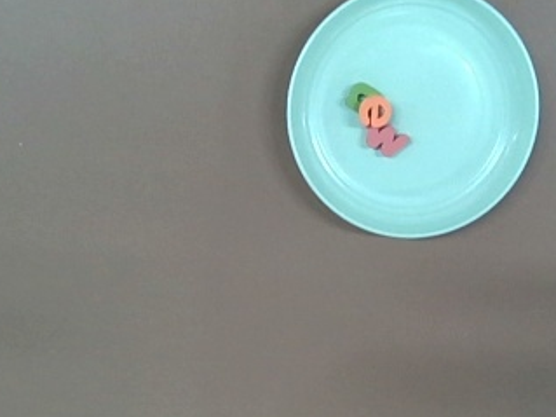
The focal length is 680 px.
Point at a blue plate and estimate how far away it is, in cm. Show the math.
Location: (427, 44)
Edges: (288, 109), (537, 109)
Span in pixels = 537 - 288 = 249 px
True span ≈ 19.6 cm
Depth = focal length · true span / span in pixels = 680 · 19.6 / 249 = 53.5 cm
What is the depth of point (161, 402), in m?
0.60
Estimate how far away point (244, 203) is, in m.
0.56
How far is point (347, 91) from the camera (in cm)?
54.0
